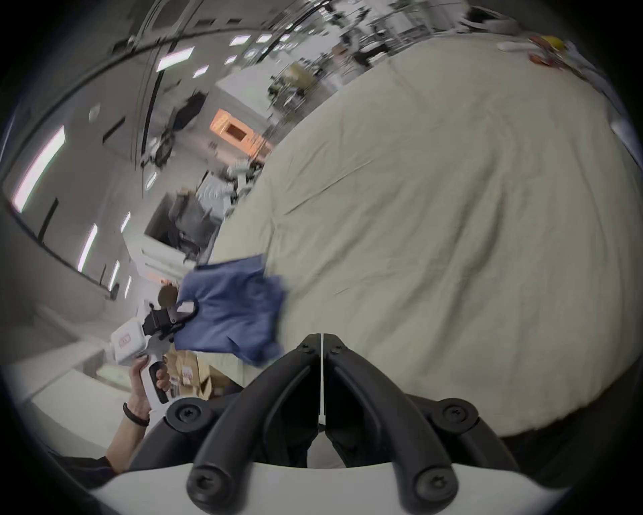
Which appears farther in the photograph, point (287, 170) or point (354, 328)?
point (287, 170)

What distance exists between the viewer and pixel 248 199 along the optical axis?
0.917 m

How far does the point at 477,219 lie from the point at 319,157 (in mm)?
420

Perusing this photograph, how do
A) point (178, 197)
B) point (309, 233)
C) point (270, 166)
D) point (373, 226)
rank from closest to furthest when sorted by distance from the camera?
1. point (373, 226)
2. point (309, 233)
3. point (270, 166)
4. point (178, 197)

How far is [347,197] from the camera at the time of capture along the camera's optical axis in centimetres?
30.2

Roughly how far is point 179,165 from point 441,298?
28.309 feet

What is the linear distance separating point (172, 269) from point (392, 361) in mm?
6715

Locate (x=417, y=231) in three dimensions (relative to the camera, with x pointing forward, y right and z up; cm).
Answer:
(18.9, 10.3, 2.9)

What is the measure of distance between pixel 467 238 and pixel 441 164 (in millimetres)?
110

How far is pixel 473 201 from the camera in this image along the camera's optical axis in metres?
0.148

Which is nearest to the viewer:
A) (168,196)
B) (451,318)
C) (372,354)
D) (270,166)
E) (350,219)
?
(451,318)

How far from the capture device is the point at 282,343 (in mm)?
273

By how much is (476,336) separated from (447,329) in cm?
2.7

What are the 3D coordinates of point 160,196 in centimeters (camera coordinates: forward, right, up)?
(525.9, -606.2, 229.5)

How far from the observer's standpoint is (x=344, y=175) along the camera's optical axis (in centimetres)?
33.4

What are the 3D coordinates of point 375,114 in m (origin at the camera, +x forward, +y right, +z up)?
(0.352, 0.125, 0.336)

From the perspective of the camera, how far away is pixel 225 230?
3.805ft

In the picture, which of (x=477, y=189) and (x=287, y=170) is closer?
(x=477, y=189)

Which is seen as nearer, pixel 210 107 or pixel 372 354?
pixel 372 354

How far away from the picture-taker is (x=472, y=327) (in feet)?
0.379

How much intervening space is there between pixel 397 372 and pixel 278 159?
0.942 m

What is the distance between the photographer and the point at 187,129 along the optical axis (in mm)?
5148

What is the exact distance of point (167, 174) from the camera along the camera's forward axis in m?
5.291
